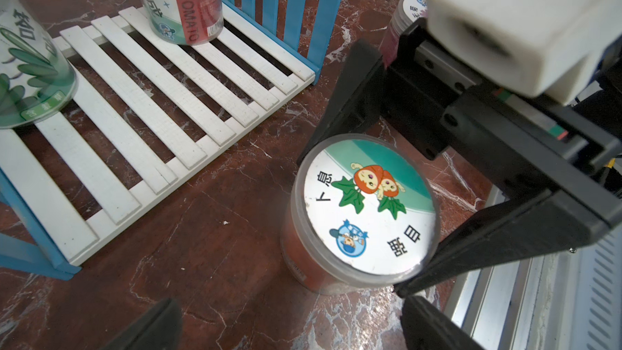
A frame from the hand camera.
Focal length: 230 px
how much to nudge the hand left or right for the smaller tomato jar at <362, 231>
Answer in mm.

Close to 37 millimetres to the right.

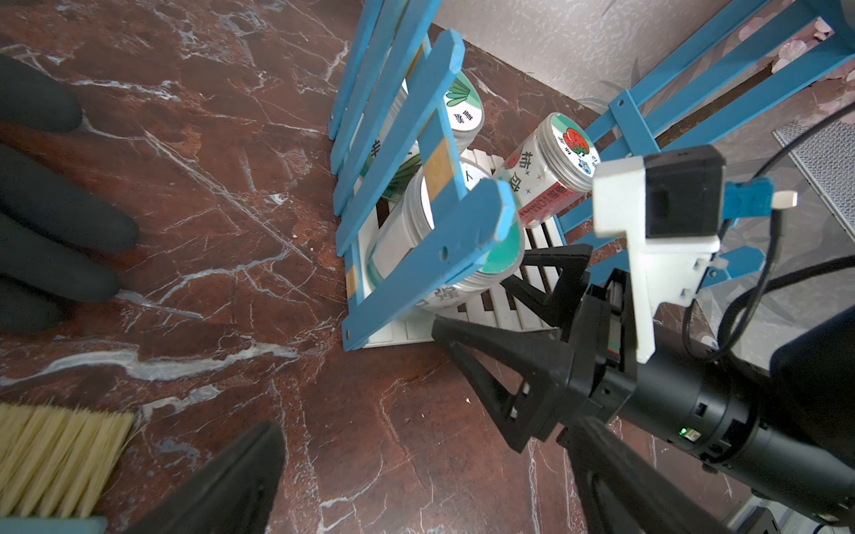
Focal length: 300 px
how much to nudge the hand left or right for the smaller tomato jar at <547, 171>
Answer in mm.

Close to 121 millimetres to the right.

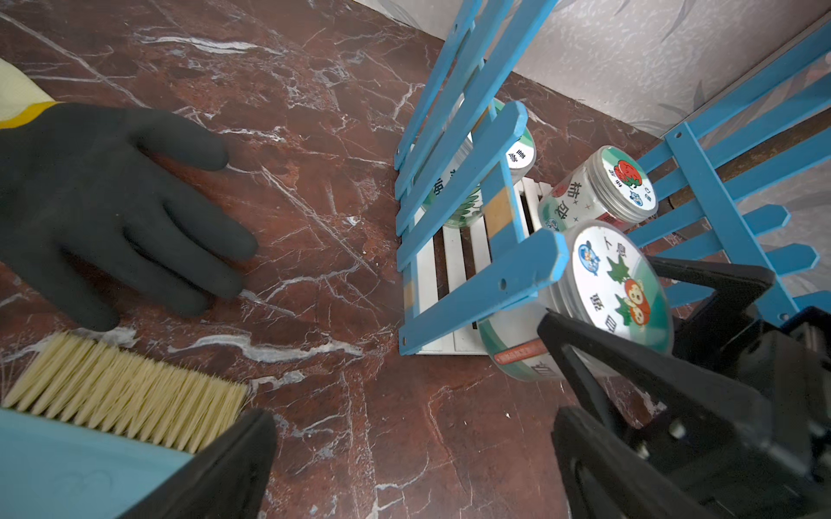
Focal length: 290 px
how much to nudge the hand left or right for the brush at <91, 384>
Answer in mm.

Close to 180 millimetres to the left.

